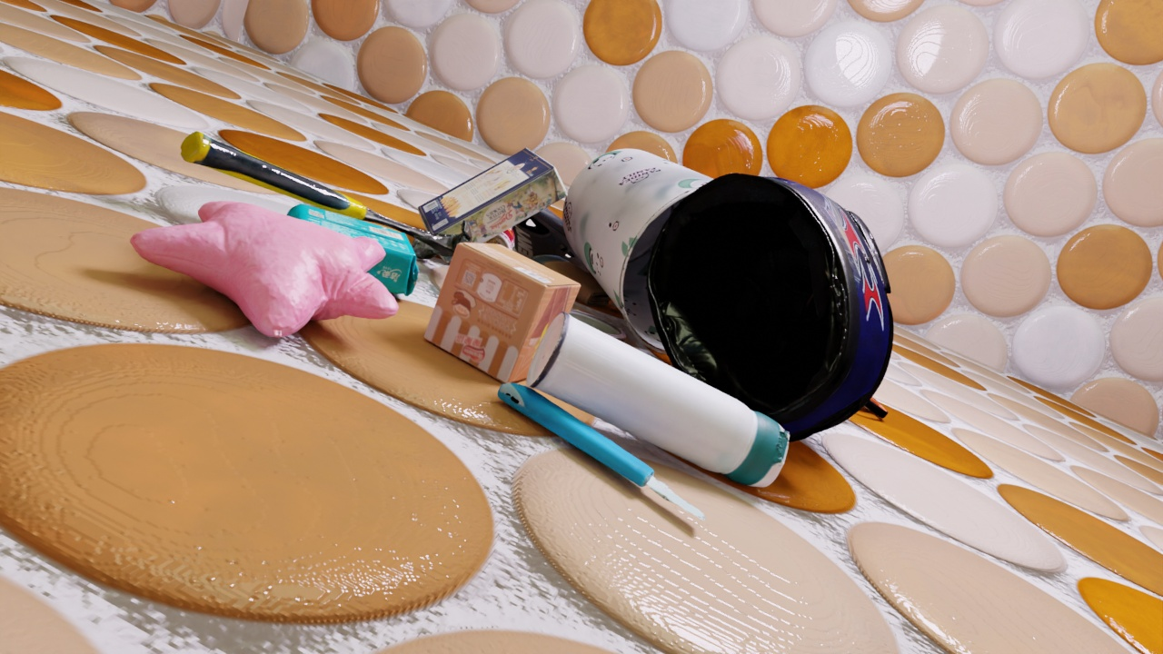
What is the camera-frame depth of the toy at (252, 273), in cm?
64.4
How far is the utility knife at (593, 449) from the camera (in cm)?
62.6
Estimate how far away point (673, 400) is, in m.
0.652
